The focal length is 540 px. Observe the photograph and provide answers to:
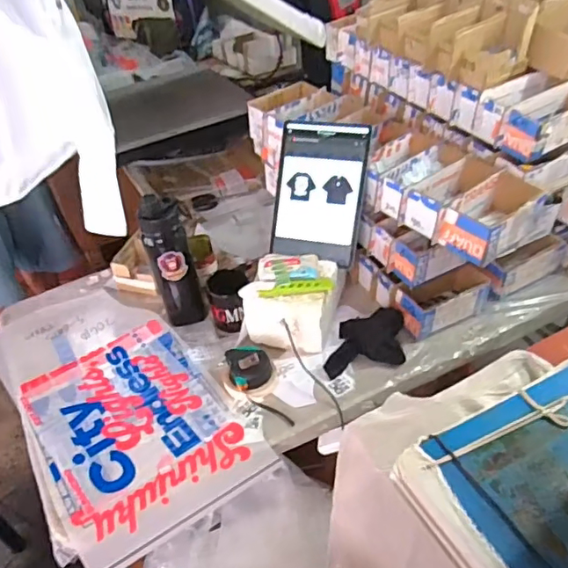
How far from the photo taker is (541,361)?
2.434 ft

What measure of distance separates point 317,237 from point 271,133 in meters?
0.299

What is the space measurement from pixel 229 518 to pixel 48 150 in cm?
87.3

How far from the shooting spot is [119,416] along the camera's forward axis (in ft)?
2.965

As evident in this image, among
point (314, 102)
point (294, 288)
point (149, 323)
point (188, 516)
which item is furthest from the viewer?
point (314, 102)

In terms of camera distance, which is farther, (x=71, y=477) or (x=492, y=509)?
(x=71, y=477)

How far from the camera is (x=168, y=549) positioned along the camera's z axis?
99.6cm

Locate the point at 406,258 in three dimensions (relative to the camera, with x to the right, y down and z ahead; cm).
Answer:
(21.4, -3.9, 96.0)

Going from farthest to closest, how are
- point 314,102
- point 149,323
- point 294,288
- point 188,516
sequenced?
1. point 314,102
2. point 149,323
3. point 294,288
4. point 188,516

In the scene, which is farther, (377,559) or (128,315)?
(128,315)

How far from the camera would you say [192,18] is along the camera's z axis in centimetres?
240.2

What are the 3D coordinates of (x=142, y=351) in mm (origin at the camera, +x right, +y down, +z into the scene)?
(-266, 130, 1009)

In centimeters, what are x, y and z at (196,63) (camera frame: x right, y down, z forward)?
(-34.1, -83.9, 225.1)

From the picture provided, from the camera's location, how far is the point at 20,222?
67.59 inches

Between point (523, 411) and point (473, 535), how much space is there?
178mm

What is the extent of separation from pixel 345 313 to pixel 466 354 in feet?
0.778

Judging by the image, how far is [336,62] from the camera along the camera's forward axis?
1335 millimetres

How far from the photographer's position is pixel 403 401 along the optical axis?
0.733m

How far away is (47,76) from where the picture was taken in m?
1.125

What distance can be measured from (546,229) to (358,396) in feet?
1.595

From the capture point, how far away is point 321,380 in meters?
0.915

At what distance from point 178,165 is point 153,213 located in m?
0.743

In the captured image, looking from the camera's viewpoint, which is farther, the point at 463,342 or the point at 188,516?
the point at 463,342
